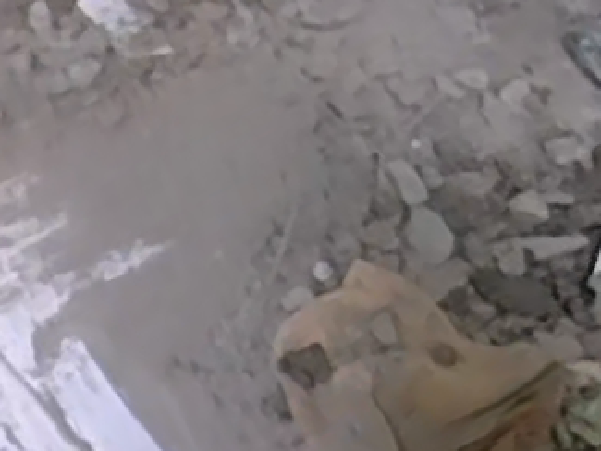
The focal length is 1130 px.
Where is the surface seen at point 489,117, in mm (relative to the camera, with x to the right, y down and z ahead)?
(123, -70, 736)

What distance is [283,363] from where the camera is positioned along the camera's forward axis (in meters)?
0.59

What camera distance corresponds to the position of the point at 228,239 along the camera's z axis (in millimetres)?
641

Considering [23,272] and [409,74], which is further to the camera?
[409,74]

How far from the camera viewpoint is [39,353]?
0.61 meters

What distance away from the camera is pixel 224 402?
59.2cm

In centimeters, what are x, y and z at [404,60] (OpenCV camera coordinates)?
(6.9, -11.0, 75.5)

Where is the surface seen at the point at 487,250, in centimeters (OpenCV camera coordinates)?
(10.7, 1.4, 64.7)

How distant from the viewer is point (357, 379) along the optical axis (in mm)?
582

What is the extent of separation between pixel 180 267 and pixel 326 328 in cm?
9.9

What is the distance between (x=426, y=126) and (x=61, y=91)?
0.23 meters

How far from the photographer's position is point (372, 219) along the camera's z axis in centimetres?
65.1

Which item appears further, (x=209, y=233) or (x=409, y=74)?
(x=409, y=74)

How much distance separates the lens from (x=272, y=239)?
629 millimetres

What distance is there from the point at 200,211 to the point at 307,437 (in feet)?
0.52

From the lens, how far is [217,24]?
771 mm

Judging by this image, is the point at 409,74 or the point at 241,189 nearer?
the point at 241,189

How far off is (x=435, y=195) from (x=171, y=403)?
0.654 feet

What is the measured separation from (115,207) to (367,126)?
0.16 meters

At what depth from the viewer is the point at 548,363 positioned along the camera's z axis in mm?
591
